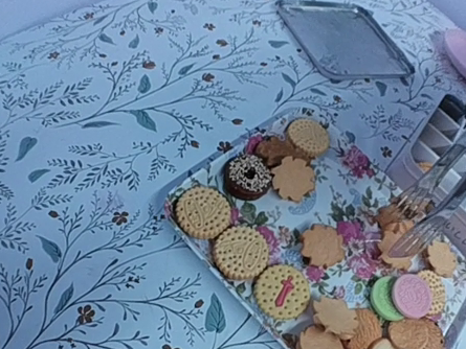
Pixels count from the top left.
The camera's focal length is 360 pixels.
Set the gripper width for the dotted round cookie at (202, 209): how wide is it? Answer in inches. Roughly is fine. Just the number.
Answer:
2
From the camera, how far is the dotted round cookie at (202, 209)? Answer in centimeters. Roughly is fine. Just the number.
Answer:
31
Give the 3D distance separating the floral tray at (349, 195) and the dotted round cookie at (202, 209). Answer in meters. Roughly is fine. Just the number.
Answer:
0.16
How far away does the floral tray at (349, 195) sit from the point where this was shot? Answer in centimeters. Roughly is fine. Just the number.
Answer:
37
